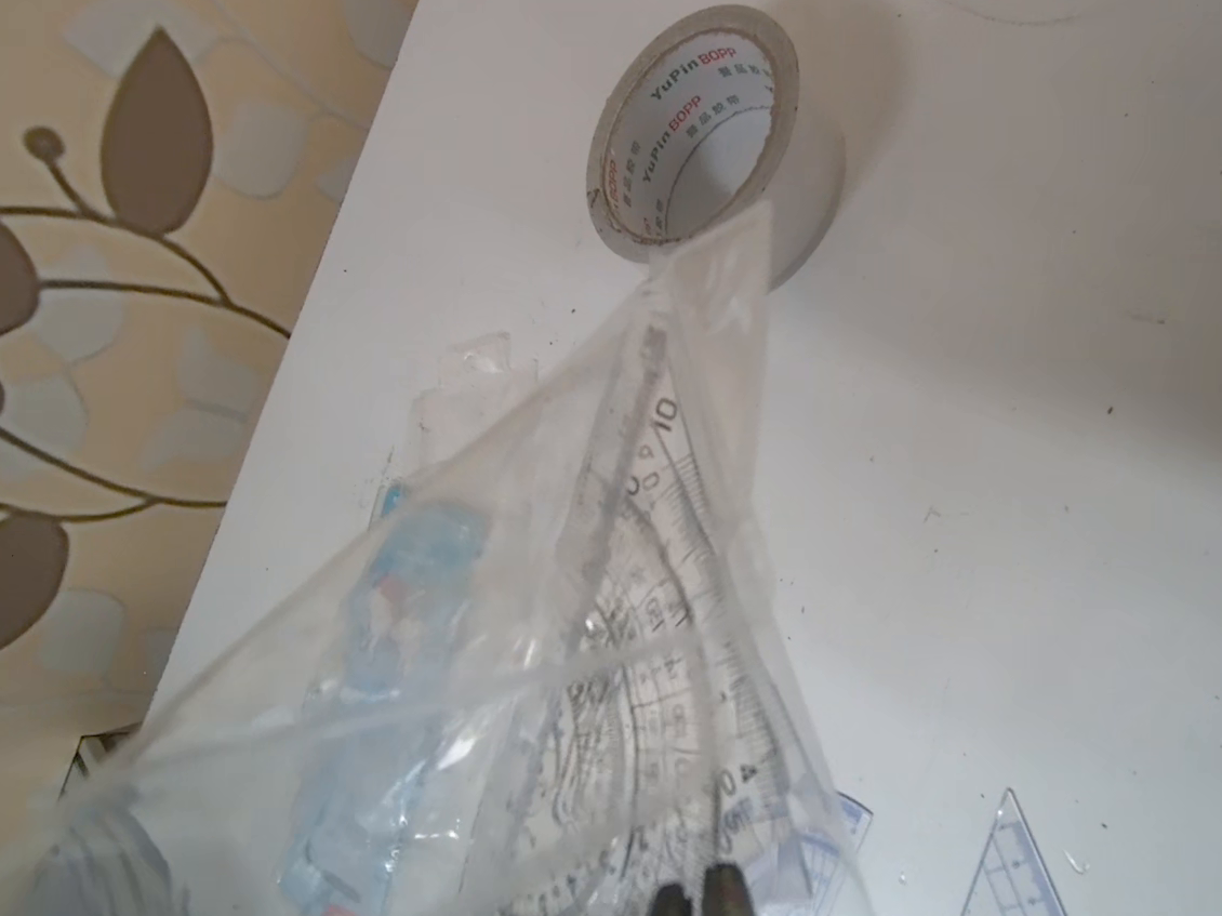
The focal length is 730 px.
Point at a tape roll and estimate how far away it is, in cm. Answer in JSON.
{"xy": [713, 136], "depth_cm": 32.9}
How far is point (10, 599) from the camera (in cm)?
49.2
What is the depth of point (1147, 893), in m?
0.20
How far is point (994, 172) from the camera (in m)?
0.26
